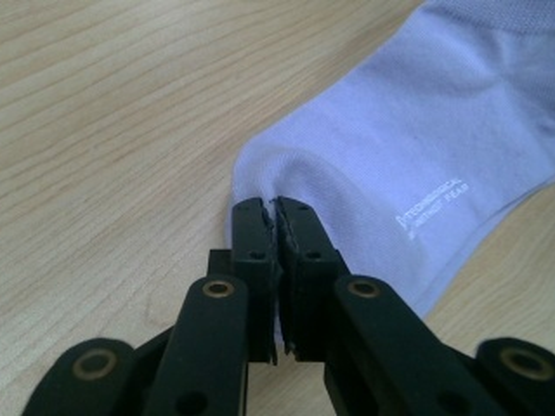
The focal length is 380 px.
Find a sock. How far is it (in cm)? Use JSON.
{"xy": [457, 123], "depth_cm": 15.9}
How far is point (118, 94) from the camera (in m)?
0.157
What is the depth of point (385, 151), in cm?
15.3
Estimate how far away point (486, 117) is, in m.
0.159
